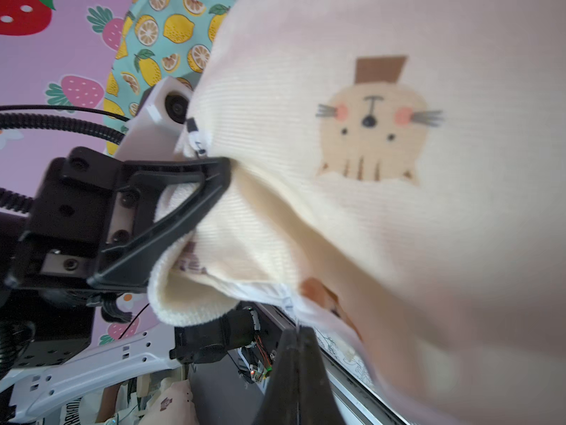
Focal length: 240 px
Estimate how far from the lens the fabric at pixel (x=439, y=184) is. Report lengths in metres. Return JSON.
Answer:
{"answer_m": 0.062}
